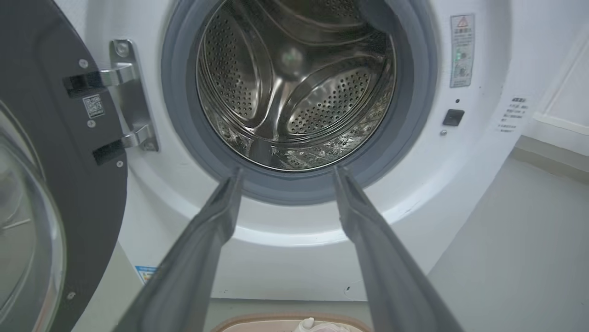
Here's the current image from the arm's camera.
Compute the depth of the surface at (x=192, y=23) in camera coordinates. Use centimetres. It's about 24.1 centimetres away.
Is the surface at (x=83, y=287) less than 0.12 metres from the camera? No.
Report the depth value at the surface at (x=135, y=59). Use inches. Maybe 10.1 inches.
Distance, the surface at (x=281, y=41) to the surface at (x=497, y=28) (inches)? Straight line: 18.3 inches.
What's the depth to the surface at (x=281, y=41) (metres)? Roughly 0.589 metres from the viewpoint.
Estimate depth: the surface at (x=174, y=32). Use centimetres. I'd estimate 24.5 centimetres.
